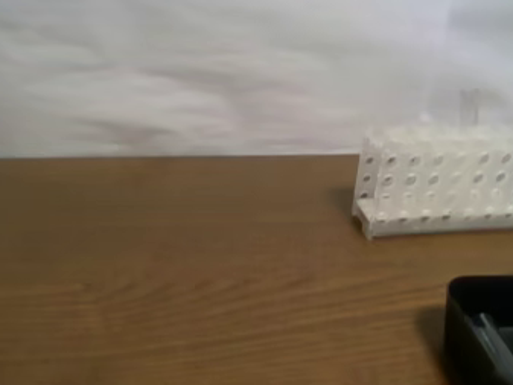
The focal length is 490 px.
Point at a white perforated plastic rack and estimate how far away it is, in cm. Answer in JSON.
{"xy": [451, 178], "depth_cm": 44.9}
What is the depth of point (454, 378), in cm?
32.1
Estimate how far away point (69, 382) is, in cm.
31.6
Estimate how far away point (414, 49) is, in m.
0.582
